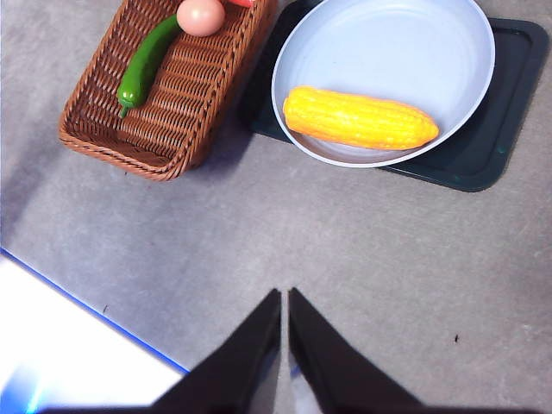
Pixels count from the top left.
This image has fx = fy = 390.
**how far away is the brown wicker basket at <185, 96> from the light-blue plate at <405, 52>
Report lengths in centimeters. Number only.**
24.6

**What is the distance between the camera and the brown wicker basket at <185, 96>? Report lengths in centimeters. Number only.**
45.6

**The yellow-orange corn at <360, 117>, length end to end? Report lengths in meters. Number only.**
0.137

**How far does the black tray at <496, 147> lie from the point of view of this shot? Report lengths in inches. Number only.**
12.7

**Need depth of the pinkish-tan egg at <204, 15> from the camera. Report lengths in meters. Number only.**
0.442

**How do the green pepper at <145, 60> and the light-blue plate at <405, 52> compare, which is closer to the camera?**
light-blue plate

